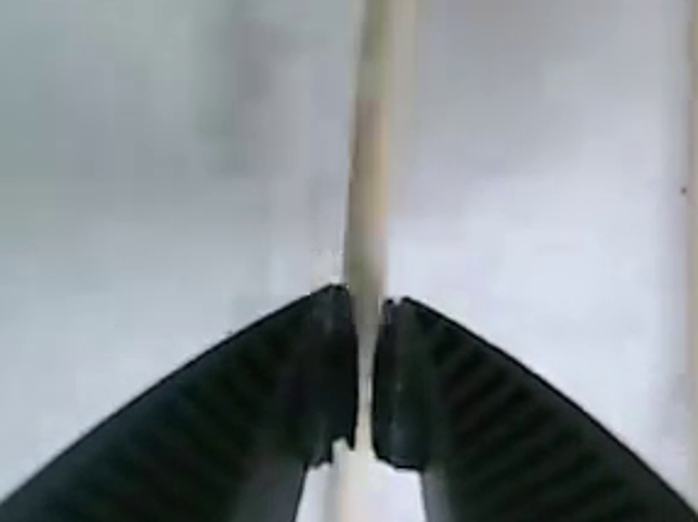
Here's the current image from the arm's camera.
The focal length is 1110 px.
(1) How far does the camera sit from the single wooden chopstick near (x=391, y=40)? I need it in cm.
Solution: 15.5
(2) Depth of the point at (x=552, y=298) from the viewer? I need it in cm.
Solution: 16.9
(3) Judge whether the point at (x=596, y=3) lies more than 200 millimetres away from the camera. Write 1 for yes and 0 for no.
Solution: 0
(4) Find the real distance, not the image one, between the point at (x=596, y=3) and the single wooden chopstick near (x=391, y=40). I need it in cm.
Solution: 3.1
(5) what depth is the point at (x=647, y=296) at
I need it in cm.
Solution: 17.1
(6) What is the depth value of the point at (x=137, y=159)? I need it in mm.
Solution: 154
